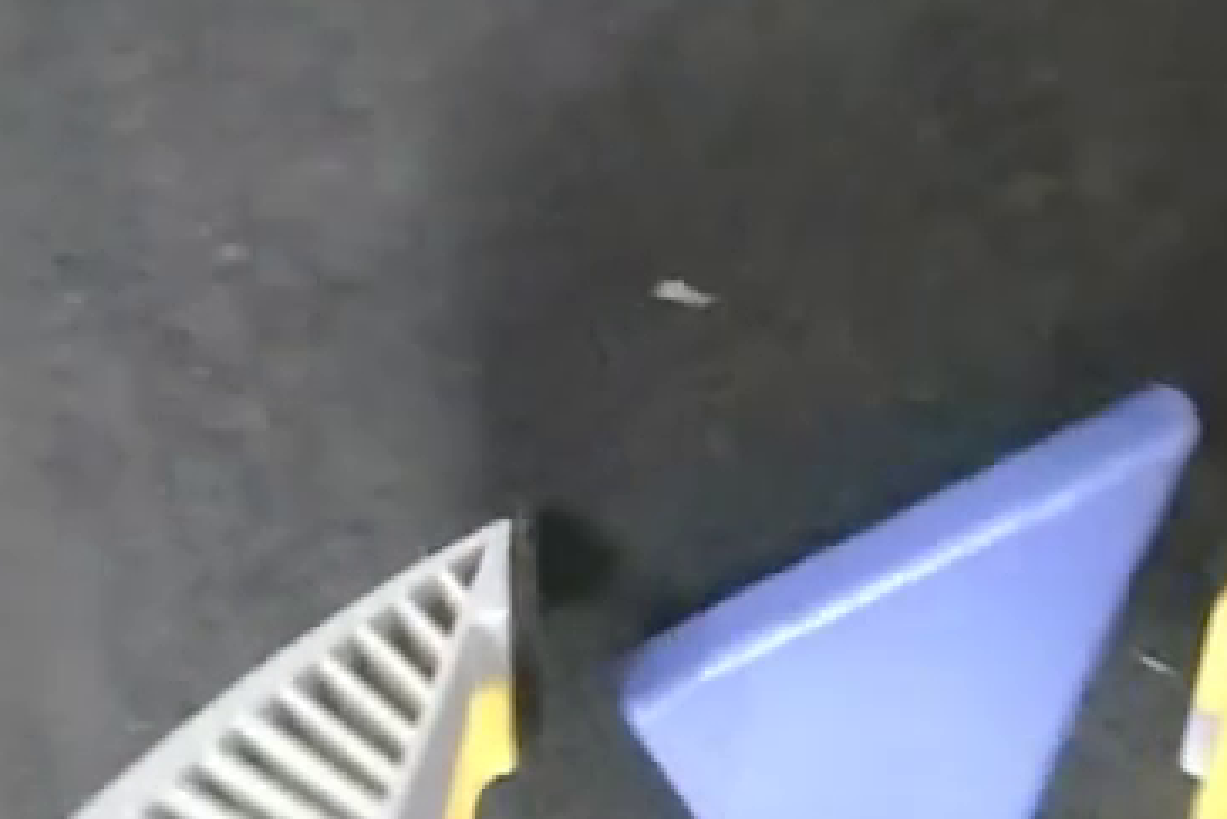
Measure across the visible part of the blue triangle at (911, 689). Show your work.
Real size ≈ 2.9 cm
Edges: (716, 606), (1057, 752)
Size in pixels = √((1057 − 716)² + (752 − 606)²) = 371 px
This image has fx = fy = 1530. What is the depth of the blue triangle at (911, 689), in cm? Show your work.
Depth = focal length × real size / size in pixels = 1530 × 2.9 / 371 = 12.0 cm
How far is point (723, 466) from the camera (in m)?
0.12
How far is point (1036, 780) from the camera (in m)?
0.12
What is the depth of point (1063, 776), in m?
0.13
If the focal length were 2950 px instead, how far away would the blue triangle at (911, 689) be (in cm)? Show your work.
Depth = focal length × real size / size in pixels = 2950 × 2.9 / 371 = 23.1 cm
